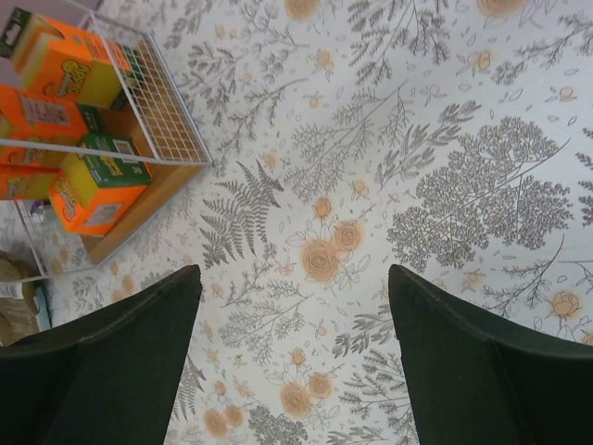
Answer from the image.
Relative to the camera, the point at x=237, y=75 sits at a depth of 41.0 cm.
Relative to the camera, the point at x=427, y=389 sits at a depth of 10.4 cm.
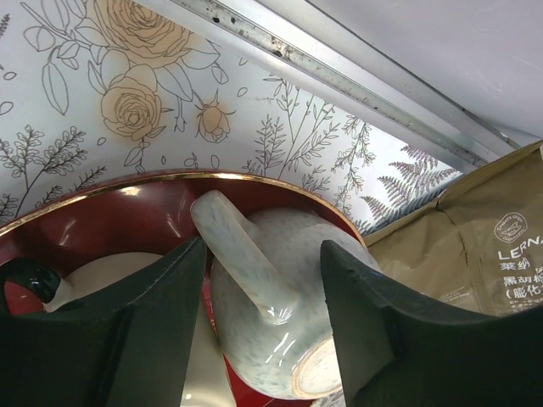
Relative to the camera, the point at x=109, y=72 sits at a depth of 14.1 cm.
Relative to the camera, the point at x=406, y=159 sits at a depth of 23.9 cm.
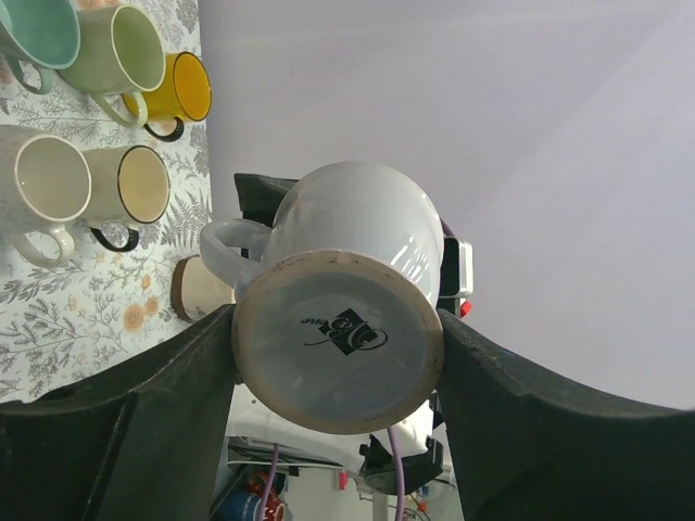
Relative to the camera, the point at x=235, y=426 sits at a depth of 53.8 cm.
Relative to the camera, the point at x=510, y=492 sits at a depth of 7.7 cm.
